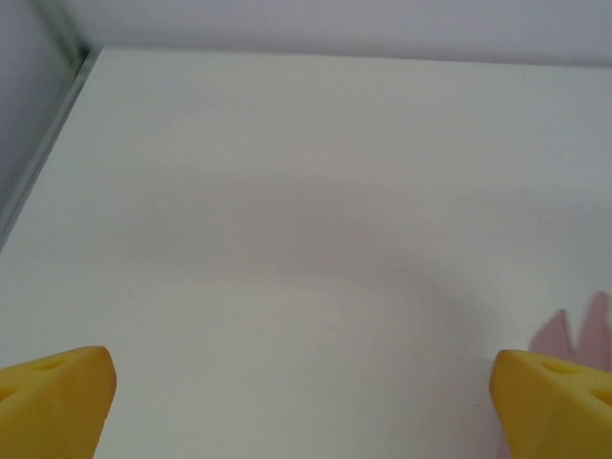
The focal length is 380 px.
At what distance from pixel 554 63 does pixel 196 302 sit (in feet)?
1.914

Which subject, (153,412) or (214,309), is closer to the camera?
(153,412)

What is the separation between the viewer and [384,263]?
1.221 ft

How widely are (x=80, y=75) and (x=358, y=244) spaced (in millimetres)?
434

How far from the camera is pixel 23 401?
0.066 metres

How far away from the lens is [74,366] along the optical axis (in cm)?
7.9

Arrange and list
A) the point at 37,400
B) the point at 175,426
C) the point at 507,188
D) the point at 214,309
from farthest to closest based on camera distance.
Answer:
the point at 507,188, the point at 214,309, the point at 175,426, the point at 37,400

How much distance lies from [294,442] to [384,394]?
0.084 metres

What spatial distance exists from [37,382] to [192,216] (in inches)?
13.07

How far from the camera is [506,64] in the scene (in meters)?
0.512

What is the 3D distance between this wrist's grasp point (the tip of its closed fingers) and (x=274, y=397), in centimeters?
24.7

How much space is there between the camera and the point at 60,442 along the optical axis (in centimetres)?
7.5

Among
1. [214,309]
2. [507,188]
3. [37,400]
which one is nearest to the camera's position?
[37,400]

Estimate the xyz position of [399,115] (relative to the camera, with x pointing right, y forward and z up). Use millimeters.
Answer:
(120, 464, 142)

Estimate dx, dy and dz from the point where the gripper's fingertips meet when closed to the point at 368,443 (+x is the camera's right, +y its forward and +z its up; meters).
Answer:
(0.051, 0.206, -0.137)

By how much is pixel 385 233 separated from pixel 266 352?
16.7 centimetres

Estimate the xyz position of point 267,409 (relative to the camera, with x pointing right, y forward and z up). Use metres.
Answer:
(-0.030, 0.310, -0.150)

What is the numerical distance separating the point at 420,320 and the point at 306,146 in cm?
22.9

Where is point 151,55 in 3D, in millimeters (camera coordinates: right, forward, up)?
(-208, 511, 239)

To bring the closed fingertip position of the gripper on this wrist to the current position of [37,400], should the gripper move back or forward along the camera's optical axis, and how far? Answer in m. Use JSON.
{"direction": "back", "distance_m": 0.024}

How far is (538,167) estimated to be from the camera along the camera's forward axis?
429mm

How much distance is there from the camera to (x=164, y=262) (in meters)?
0.370

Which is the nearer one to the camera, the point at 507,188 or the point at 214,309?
the point at 214,309

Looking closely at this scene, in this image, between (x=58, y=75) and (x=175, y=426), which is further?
(x=58, y=75)

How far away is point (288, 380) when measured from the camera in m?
0.321

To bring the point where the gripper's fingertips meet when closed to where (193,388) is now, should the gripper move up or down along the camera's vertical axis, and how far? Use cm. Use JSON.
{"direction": "down", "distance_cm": 10.1}

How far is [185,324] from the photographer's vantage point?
34.2 cm
